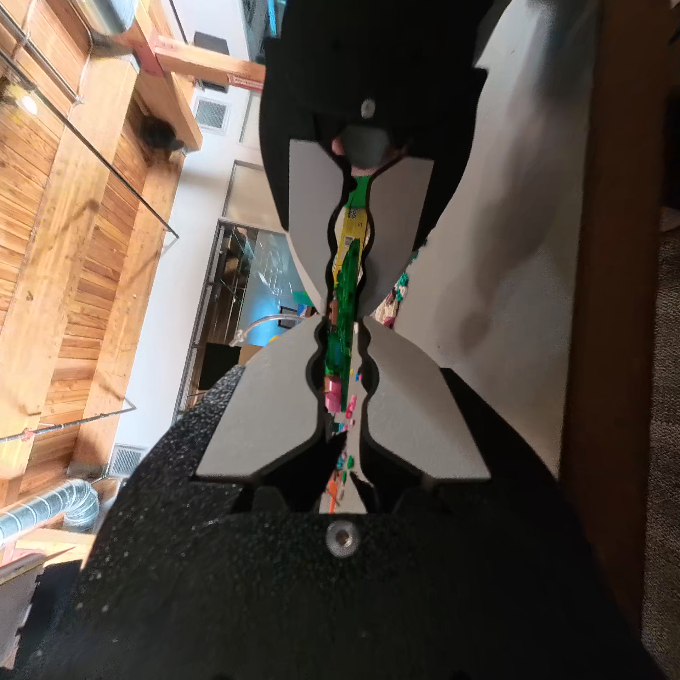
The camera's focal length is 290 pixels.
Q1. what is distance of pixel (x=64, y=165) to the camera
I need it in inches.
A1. It's 105.6 in away.

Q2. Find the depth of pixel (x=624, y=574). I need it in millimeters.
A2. 87 mm, roughly.

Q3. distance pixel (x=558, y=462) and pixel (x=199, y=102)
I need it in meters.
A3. About 5.892 m apart.

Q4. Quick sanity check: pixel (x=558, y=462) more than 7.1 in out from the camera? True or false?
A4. False.

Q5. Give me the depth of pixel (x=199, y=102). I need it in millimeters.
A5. I'd estimate 4243 mm.

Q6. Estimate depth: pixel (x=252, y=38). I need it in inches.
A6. The camera is 163.1 in from pixel (x=252, y=38).

